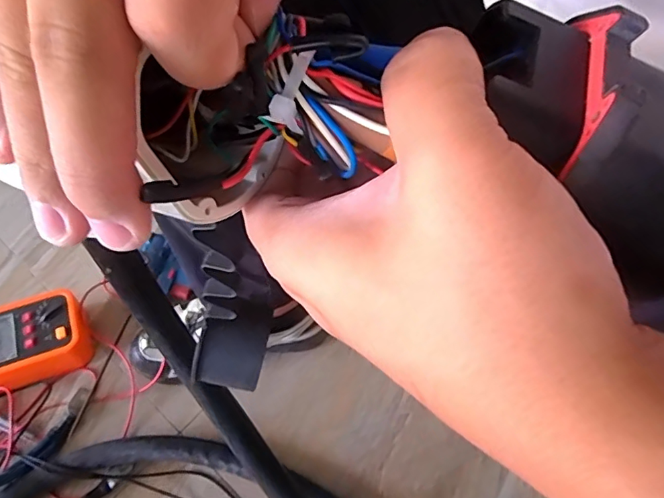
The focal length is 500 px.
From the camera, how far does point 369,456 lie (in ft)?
2.14

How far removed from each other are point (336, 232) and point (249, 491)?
593mm

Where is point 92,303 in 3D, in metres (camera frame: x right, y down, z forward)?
(-0.363, 0.082, 0.736)

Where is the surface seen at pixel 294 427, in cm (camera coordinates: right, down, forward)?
(-5.1, 23.9, 67.0)

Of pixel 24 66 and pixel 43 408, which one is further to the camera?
pixel 43 408

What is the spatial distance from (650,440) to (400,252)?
0.188 ft

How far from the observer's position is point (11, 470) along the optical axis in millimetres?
587

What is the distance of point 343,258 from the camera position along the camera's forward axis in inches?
4.82

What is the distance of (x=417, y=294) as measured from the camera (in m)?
0.11

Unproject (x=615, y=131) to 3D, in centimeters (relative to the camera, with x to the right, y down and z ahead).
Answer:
(6.2, -2.6, 11.6)

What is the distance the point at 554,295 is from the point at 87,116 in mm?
100

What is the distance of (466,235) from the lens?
0.335 feet

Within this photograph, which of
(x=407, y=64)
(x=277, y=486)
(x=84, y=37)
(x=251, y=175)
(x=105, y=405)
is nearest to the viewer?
(x=84, y=37)

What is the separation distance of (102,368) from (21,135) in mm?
631

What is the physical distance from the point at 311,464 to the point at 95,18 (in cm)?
63.1

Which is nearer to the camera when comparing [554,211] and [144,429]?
[554,211]

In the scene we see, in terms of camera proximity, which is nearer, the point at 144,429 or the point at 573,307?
the point at 573,307

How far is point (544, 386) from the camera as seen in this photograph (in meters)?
0.10

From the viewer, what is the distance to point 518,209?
3.98 inches

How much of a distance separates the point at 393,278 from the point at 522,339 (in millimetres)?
29

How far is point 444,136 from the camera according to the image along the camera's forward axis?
10.6 centimetres

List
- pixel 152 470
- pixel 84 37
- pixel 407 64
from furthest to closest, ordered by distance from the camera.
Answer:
pixel 152 470
pixel 407 64
pixel 84 37

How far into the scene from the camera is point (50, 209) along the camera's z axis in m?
0.13
